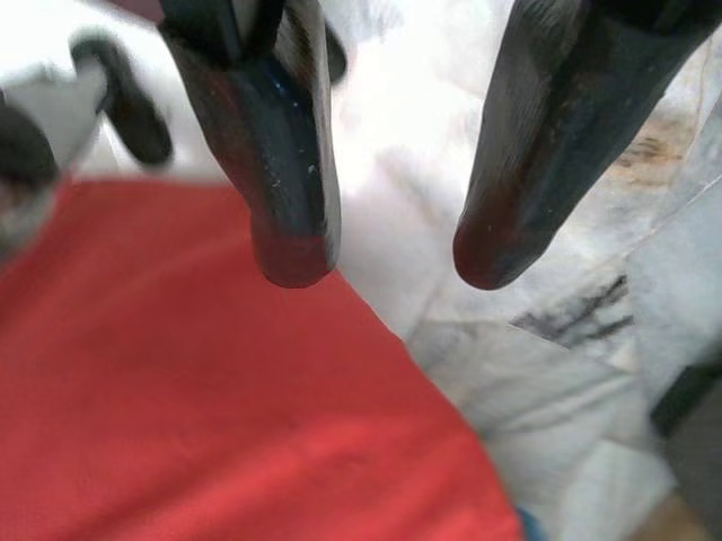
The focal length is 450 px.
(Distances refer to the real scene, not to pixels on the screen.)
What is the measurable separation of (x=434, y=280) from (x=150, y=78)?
50.8 centimetres

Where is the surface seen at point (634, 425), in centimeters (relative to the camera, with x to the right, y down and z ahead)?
(52.3, 28.8, 84.6)

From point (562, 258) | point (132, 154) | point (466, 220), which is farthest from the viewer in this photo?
point (562, 258)

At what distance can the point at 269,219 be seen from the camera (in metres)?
0.07

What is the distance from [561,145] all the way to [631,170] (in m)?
0.74

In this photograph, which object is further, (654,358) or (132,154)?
(654,358)

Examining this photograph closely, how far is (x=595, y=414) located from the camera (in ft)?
2.75

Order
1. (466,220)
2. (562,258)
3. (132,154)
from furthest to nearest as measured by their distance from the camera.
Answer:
(562,258), (132,154), (466,220)

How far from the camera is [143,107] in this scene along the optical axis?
59.4cm

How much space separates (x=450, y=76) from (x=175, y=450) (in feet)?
1.93

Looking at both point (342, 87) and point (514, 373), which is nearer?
point (342, 87)

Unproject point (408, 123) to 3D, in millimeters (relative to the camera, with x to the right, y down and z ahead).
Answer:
(67, -224, 648)

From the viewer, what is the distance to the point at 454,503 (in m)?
0.30

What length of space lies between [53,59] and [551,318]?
83.5 cm

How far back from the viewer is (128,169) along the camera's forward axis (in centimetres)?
63.5

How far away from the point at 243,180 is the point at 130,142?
64.9 centimetres

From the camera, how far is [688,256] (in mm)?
725

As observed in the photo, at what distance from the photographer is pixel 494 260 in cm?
8.9

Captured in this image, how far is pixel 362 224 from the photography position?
69.9 cm

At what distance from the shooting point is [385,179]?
676 mm

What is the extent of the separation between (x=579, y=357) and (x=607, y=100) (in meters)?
0.84

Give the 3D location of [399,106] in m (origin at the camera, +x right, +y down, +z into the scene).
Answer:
(0.053, -0.246, 0.640)

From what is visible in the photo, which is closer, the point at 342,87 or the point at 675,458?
the point at 342,87
